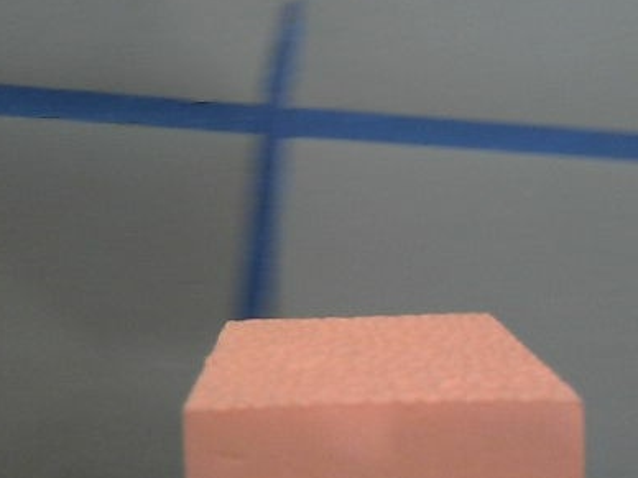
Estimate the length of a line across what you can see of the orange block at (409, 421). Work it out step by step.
Actual span ≈ 4.8 cm
Endpoints: (184, 421), (581, 421)
Span in pixels = 581 - 184 = 397 px
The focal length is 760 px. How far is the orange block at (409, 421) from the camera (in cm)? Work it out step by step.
Depth = focal length * actual span / span in pixels = 760 * 4.8 / 397 = 9.2 cm
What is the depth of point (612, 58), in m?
0.25
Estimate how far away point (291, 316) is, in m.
0.24
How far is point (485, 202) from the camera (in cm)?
24.5
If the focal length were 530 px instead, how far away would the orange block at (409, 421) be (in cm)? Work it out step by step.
Depth = focal length * actual span / span in pixels = 530 * 4.8 / 397 = 6.4 cm
